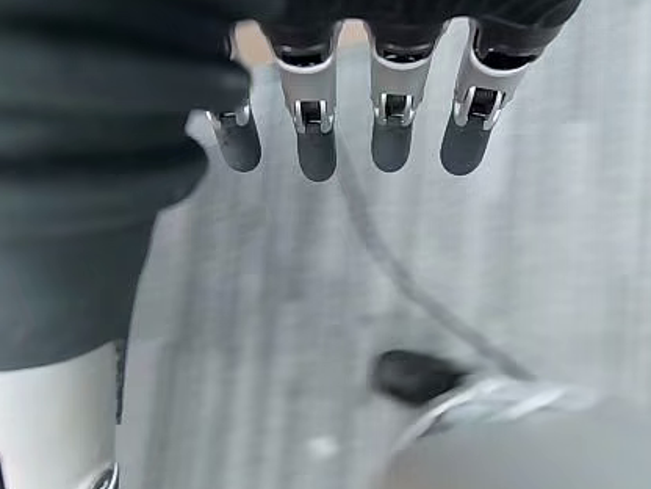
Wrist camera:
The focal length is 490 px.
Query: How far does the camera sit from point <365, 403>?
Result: 61.4 centimetres
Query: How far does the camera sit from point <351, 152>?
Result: 67.1 centimetres
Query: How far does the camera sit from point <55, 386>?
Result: 5.9 centimetres
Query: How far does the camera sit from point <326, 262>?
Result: 65.2 centimetres
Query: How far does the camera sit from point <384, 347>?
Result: 62.2 centimetres
